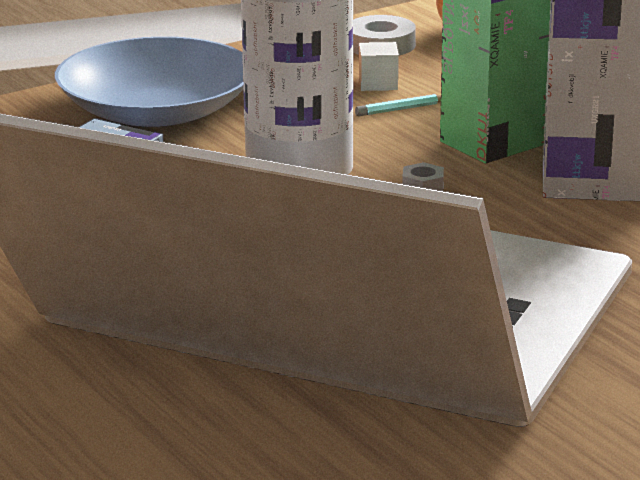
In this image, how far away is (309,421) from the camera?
1.177 meters

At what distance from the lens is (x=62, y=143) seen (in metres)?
1.094

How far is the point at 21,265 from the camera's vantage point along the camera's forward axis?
1.243m

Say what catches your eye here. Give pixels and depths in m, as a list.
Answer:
- pencil (397, 105): 1.637 m

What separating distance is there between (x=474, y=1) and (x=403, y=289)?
466 mm

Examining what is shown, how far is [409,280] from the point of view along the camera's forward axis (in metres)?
1.075

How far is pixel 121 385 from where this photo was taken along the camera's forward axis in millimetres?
1219

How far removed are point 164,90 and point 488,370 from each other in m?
0.638

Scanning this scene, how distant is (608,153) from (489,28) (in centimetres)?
13.8

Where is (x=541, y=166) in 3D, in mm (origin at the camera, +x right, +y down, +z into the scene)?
(181, -60, 1530)

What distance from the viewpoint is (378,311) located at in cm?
111.7

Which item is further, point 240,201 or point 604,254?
point 604,254

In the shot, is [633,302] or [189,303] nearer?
[189,303]

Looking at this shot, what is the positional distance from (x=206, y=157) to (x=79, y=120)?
595mm

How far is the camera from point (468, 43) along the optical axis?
59.48 inches

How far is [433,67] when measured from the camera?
5.696ft

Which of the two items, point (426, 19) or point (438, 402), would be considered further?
point (426, 19)

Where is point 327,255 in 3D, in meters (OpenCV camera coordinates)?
(0.004, 0.009, 1.086)
